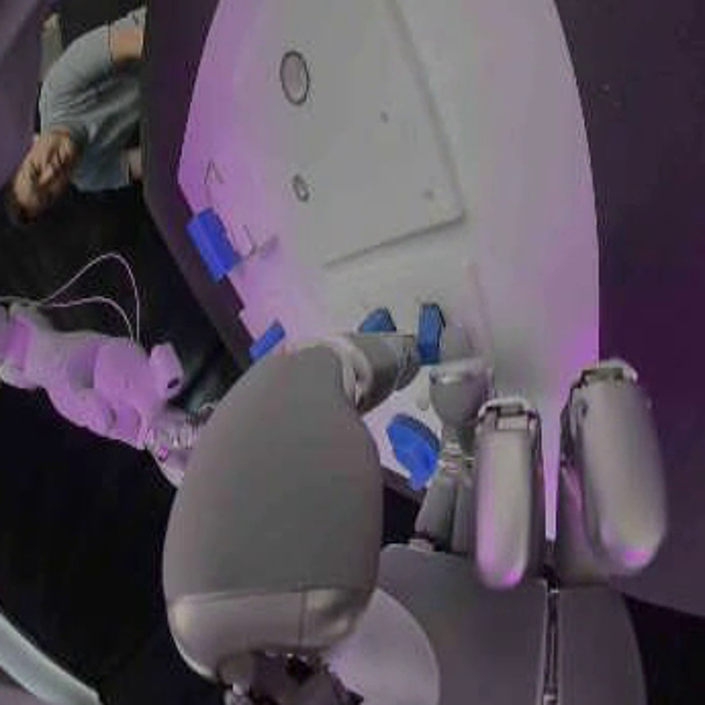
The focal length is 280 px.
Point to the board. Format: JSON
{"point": [417, 82]}
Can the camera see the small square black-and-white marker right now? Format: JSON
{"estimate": false}
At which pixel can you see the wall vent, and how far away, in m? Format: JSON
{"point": null, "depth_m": null}
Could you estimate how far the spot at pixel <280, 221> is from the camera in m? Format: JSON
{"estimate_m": 0.199}
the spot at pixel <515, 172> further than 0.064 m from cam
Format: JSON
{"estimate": true}
